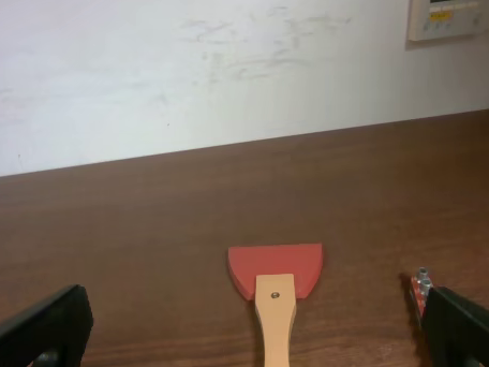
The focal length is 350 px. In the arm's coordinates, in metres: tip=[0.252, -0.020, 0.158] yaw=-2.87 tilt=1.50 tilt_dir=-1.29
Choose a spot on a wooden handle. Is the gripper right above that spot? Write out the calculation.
Wooden handle: at (273, 297)
Where the gripper would land: below the image
Gap right in the image ≈ 0.001 m
Gap up in the image ≈ 0.145 m
Image right, in the arm's axes = (cos(yaw), sin(yaw)) = (cos(-2.87), sin(-2.87)) = (-0.963, -0.268)
Image up, in the arm's axes = (-sin(yaw), cos(yaw)) = (0.268, -0.963)
Move = gap right * image right + gap up * image up = 0.001 * (-0.963, -0.268) + 0.145 * (0.268, -0.963) = (0.038, -0.140) m
Goal = tip + move = (0.252, -0.020) + (0.038, -0.140) = (0.290, -0.160) m
Length of the move = sqrt(0.038^2 + (-0.140)^2) = 0.145 m
Lined up (within 0.02 m)? 0.145 >= 0.02, so no
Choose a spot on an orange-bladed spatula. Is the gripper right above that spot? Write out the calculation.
Orange-bladed spatula: at (273, 270)
Where the gripper would land: below the image
Gap right in the image ≈ 0.002 m
Gap up in the image ≈ 0.179 m
Image right, in the arm's axes = (cos(yaw), sin(yaw)) = (cos(-2.87), sin(-2.87)) = (-0.963, -0.268)
Image up, in the arm's axes = (-sin(yaw), cos(yaw)) = (0.268, -0.963)
Move = gap right * image right + gap up * image up = 0.002 * (-0.963, -0.268) + 0.179 * (0.268, -0.963) = (0.046, -0.173) m
Goal = tip + move = (0.252, -0.020) + (0.046, -0.173) = (0.298, -0.193) m
Length of the move = sqrt(0.046^2 + (-0.173)^2) = 0.179 m
Lined up (within 0.02 m)? 0.179 >= 0.02, so no
